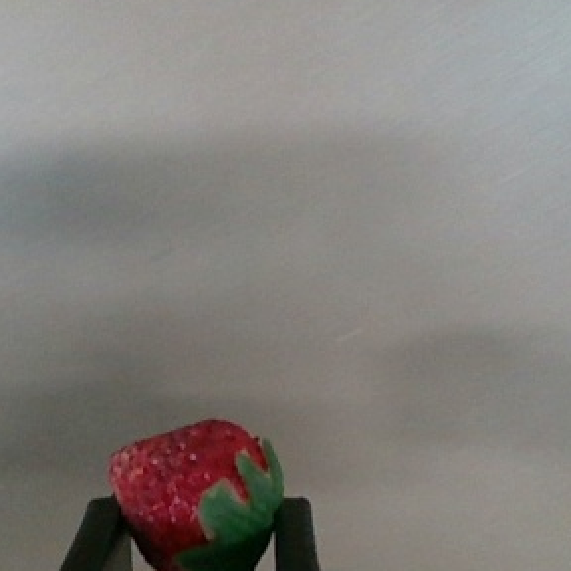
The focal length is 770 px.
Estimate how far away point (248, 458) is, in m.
0.149
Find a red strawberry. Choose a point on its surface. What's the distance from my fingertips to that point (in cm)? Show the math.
Where the fingertips would meet: at (200, 538), depth ≈ 16.4 cm
Red strawberry: at (199, 484), depth ≈ 14.2 cm
Ahead = object depth − fingertip depth = 14.2 − 16.4 = -2.2 cm
Right of the fingertips ≈ 0.1 cm
Down from the fingertips ≈ -1.8 cm
Total distance = √(ahead² + right² + down²) = √((-2.2)² + 0.1² + (-1.8)²) = 2.8 cm
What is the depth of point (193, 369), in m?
0.253
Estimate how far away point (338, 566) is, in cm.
25.7
